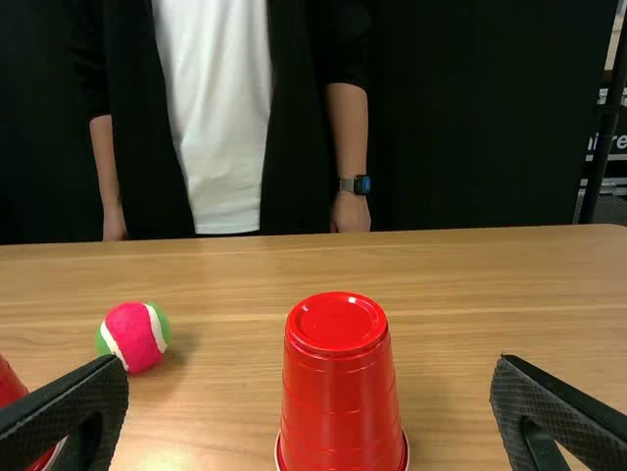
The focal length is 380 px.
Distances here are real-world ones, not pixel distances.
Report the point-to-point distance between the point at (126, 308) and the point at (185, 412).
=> approx. 112 millimetres
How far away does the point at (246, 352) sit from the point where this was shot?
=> approx. 382 millimetres
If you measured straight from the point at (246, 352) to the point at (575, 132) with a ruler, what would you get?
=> approx. 743 millimetres
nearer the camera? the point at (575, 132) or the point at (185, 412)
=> the point at (185, 412)
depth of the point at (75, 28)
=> approx. 657 millimetres
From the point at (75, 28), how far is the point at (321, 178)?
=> approx. 503 millimetres
